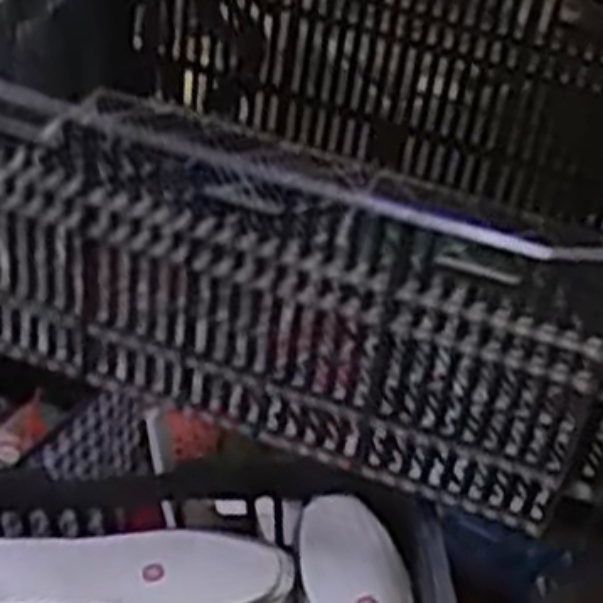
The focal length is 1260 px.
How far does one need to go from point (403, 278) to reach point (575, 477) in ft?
0.56

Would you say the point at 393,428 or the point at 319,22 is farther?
the point at 319,22

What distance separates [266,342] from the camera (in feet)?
2.65

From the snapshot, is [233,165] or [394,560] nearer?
[233,165]

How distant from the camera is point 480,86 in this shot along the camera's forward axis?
107.1 centimetres

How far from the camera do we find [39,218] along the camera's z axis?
81.6 cm

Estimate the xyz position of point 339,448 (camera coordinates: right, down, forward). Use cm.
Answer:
(2.5, 9.8, 83.7)

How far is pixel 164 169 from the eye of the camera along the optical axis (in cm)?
75.2

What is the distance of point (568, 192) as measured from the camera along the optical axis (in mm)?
1074

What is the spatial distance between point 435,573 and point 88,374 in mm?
286

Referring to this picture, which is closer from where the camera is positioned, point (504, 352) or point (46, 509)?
point (504, 352)

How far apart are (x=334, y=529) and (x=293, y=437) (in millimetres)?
75

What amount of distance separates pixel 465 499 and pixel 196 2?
0.54 m

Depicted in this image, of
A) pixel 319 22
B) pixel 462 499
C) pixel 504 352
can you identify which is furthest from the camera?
pixel 319 22

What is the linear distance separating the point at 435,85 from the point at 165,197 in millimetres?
403

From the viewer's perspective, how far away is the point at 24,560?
34.41 inches

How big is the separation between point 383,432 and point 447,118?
37.9 centimetres

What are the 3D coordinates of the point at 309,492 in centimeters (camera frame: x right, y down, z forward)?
(0.5, 13.5, 88.4)

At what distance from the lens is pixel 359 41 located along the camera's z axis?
108.0 cm

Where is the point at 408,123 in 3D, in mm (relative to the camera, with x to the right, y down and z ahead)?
(94, -155, 1107)

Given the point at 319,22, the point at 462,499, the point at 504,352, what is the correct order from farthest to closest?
the point at 319,22 > the point at 462,499 > the point at 504,352

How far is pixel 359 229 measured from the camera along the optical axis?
28.28 inches

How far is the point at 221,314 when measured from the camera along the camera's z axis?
2.648 ft
